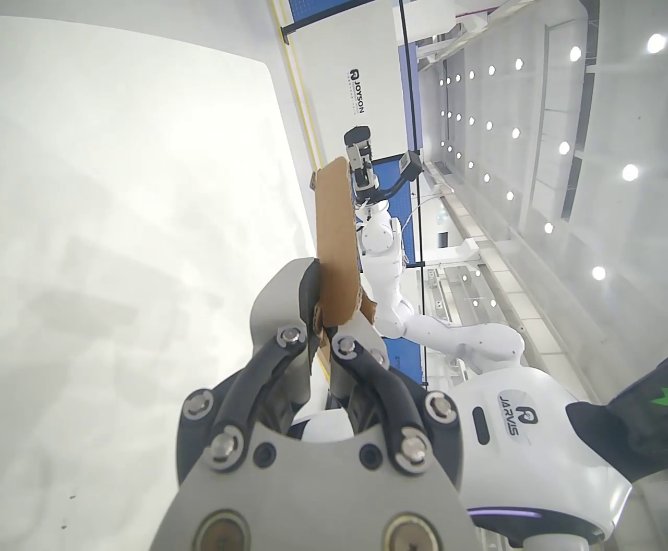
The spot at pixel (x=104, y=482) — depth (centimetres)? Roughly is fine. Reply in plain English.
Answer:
Measured from the camera, the spot at pixel (x=104, y=482) is 21 centimetres away.
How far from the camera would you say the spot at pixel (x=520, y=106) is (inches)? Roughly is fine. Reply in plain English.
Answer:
The spot at pixel (x=520, y=106) has a depth from the camera of 161 inches.
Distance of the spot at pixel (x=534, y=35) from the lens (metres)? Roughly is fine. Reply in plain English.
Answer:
The camera is separated from the spot at pixel (x=534, y=35) by 3.42 metres.
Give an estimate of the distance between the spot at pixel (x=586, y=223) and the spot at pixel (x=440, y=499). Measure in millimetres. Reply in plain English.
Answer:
Measured point to point, the spot at pixel (x=586, y=223) and the spot at pixel (x=440, y=499) are 5082 millimetres apart.
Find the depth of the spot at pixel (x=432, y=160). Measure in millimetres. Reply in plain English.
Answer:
The range from the camera to the spot at pixel (x=432, y=160) is 6748 millimetres.
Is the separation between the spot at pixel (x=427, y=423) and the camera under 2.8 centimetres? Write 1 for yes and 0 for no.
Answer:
0
